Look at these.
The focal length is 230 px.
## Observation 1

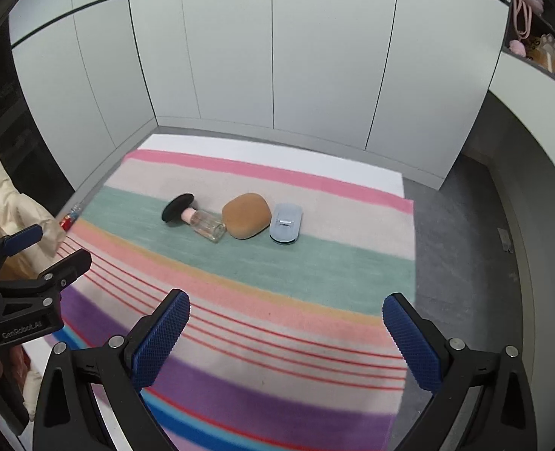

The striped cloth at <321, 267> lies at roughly 26.7 centimetres from the camera.
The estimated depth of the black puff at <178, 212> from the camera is 29.3 centimetres.
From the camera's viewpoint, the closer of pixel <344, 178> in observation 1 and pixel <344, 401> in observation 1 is pixel <344, 401> in observation 1.
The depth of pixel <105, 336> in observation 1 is 20.6 centimetres.
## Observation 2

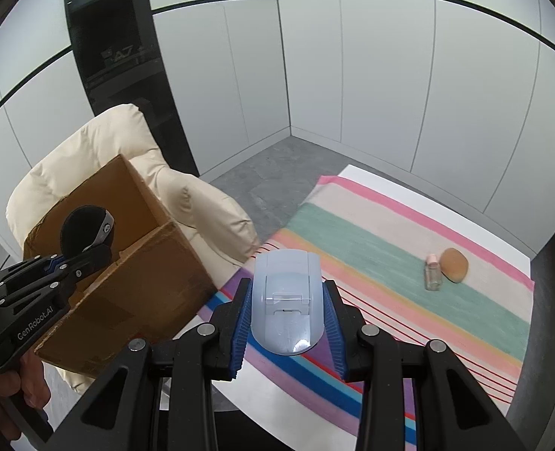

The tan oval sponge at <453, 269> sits 30.9 centimetres from the camera.
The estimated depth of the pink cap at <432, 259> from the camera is 32.8 centimetres.
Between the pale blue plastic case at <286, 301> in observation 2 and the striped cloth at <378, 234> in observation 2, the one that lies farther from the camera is the striped cloth.
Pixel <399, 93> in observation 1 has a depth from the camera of 72.7 centimetres.
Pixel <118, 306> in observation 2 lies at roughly 22.5 centimetres from the camera.
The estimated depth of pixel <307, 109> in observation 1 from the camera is 96.6 centimetres.
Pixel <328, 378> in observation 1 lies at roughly 19.2 centimetres from the camera.
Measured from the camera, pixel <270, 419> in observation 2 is 22.5 centimetres away.
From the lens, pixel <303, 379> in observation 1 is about 19.3 centimetres away.
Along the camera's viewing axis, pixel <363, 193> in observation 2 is 47.7 centimetres out.
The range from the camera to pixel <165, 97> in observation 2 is 87.7 centimetres.
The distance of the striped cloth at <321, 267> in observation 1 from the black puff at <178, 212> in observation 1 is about 19.9 centimetres.
